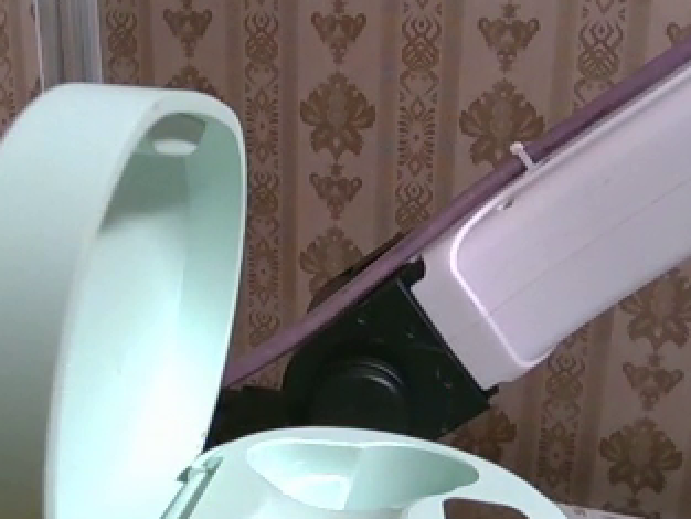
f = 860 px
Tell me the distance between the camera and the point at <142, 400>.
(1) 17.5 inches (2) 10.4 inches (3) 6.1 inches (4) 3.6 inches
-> 4
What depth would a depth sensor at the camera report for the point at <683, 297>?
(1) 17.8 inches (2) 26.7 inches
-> 2
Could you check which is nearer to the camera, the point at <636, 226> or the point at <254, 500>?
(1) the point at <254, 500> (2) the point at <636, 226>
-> 1
